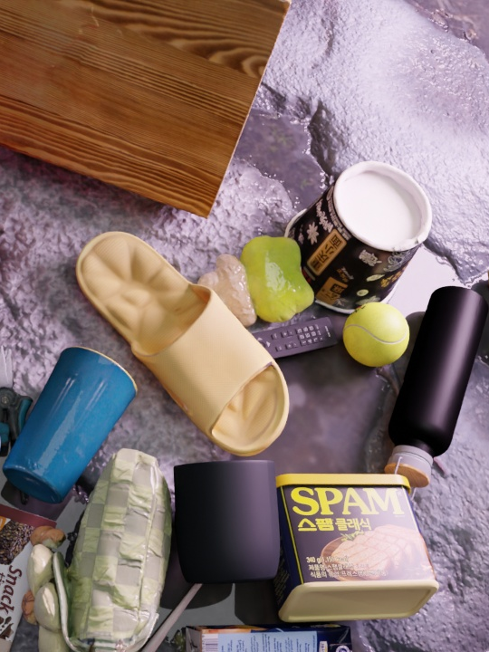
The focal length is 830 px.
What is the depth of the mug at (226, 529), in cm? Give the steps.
Edges: (226, 461), (226, 583)
Physical span across the line of sight ≈ 10.3 cm
Apparent span = 583 - 461 = 122 px
Depth = focal length · physical span / apparent span = 830 · 10.3 / 122 = 70.1 cm
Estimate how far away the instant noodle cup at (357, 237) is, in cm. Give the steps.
Edges: (315, 302), (428, 197)
Physical span across the line of sight ≈ 16.0 cm
Apparent span = √((428 - 315)² + (302 - 197)²) = 154 px
Depth = focal length · physical span / apparent span = 830 · 16.0 / 154 = 86.2 cm
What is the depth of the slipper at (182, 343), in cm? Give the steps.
Edges: (96, 236), (276, 439)
Physical span across the line of sight ≈ 25.6 cm
Apparent span = √((276 - 96)² + (439 - 236)²) = 271 px
Depth = focal length · physical span / apparent span = 830 · 25.6 / 271 = 78.4 cm
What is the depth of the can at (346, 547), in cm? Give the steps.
Edges: (273, 582), (438, 582)
Physical span across the line of sight ≈ 14.3 cm
Apparent span = 438 - 273 = 165 px
Depth = focal length · physical span / apparent span = 830 · 14.3 / 165 = 71.9 cm
